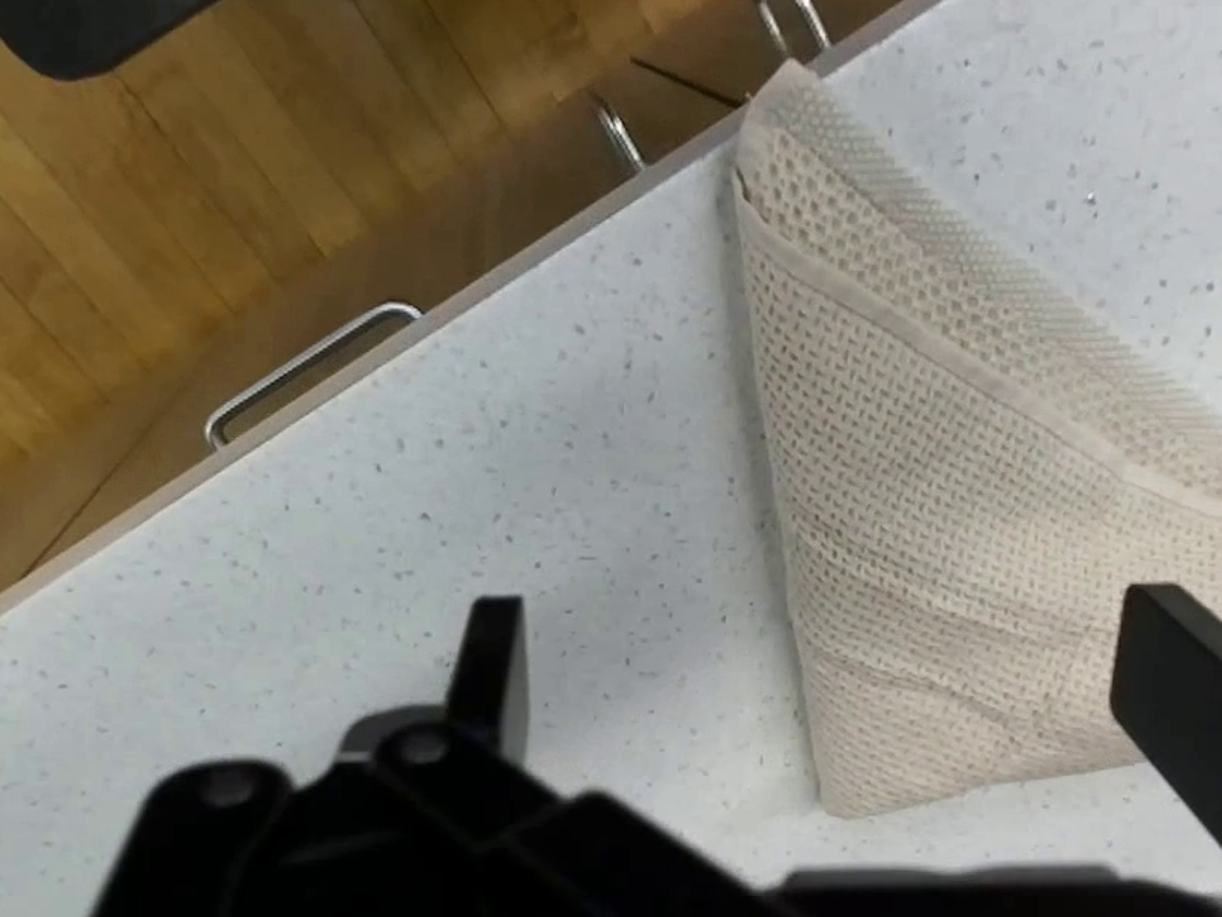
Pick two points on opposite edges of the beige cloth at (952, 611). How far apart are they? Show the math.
Actual size ≈ 19.3 cm
Edges: (825, 806), (1127, 348)
Apparent size = sqrt((1127 - 825)^2 + (806 - 348)^2) = 549 px
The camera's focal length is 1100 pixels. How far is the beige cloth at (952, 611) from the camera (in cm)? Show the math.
Distance from the camera = focal length * actual size / apparent size = 1100 * 19.3 / 549 = 38.7 cm
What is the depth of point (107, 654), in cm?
36.5
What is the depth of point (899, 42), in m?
0.308
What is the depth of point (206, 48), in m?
1.065
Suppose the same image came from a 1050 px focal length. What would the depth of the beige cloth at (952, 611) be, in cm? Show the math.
Distance from the camera = focal length * actual size / apparent size = 1050 * 19.3 / 549 = 36.9 cm
